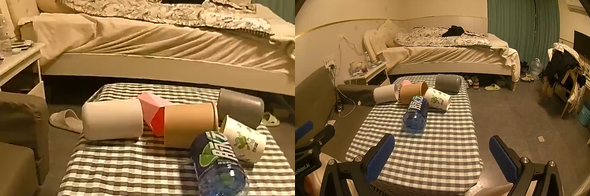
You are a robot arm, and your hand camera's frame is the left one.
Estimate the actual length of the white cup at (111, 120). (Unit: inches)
It measures roughly 4.0 inches.
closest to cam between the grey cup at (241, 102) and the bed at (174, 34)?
The nearer one is the grey cup.
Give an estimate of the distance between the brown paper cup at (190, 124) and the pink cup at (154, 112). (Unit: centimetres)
Estimated: 8.3 centimetres.
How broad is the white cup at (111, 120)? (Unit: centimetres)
Best guess: 6.9 centimetres.
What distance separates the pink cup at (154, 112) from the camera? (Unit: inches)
Close to 17.9 inches.
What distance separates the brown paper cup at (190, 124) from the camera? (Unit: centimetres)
I'd say 39.6 centimetres.
